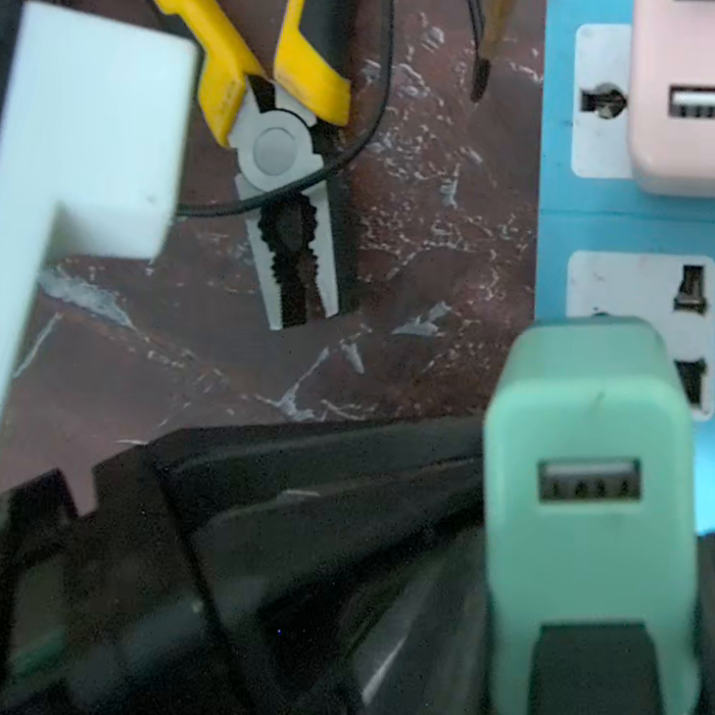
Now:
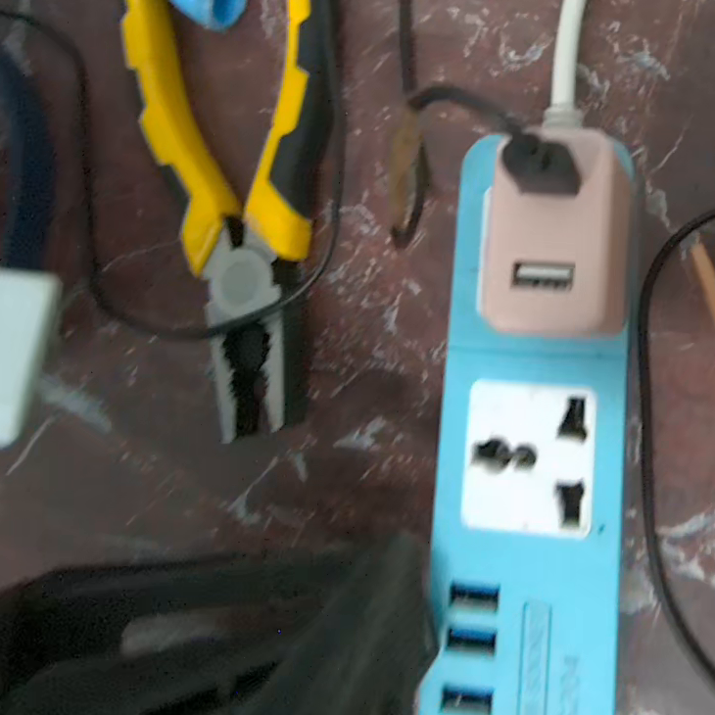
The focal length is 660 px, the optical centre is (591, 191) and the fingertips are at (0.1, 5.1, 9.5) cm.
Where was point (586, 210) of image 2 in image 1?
out of view
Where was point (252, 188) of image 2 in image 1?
[279, 41]
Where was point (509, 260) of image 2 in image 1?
[664, 84]
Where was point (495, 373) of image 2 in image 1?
[598, 239]
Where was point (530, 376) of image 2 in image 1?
[641, 242]
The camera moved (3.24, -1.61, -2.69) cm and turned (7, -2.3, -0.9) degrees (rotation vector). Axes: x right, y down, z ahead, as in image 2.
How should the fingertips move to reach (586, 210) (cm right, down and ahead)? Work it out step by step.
Match in image 1: out of view, so can't triangulate
Estimated depth ≈ 13.3 cm
Right of the camera = (x - centre x) * depth / focal length = (586 - 591) * 13.3 / 660 = -0.1 cm
Down from the camera = (y - centre y) * depth / focal length = (210 - 191) * 13.3 / 660 = 0.4 cm
From the fingertips = (right, down, depth) - fingertips = (-0.1, 0.4, 13.3) - (0.1, 5.1, 9.5) = (-0.2, -4.7, 3.8) cm
Would the fingertips close on that exact spot? no
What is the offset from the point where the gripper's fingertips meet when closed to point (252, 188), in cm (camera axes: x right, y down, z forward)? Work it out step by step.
Match in image 1: (279, 41)
Lens distortion: small, but non-square pixels can throw off triangulation
Estimated depth ≈ 21.0 cm
Right of the camera = (x - centre x) * depth / focal length = (252 - 591) * 21.0 / 660 = -10.8 cm
Down from the camera = (y - centre y) * depth / focal length = (188 - 191) * 21.0 / 660 = -0.1 cm
From the fingertips = (right, down, depth) - fingertips = (-10.8, -0.1, 21.0) - (0.1, 5.1, 9.5) = (-10.9, -5.2, 11.5) cm
Would the fingertips close on that exact spot? no
